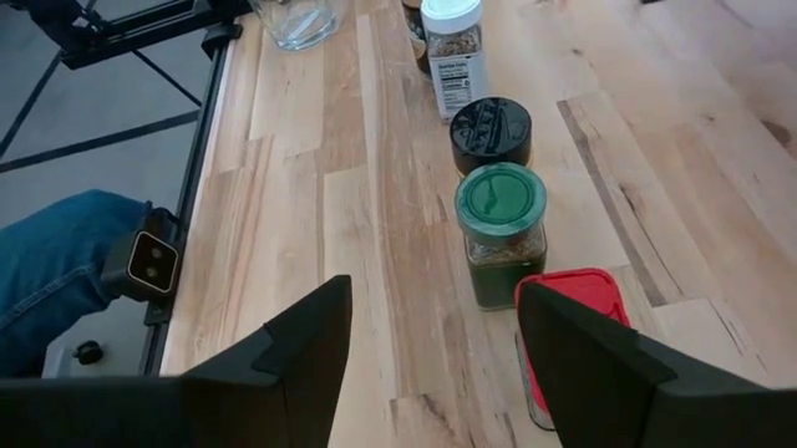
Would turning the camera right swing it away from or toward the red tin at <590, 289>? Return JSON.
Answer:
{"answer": "toward"}
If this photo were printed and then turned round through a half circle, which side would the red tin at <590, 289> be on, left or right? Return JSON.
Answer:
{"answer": "left"}
